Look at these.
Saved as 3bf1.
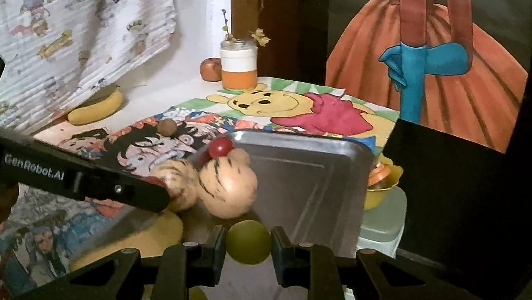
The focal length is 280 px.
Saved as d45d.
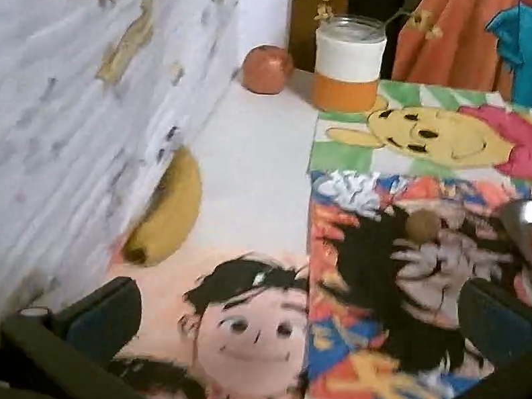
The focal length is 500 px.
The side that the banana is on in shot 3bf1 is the left.
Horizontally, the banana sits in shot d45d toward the left.
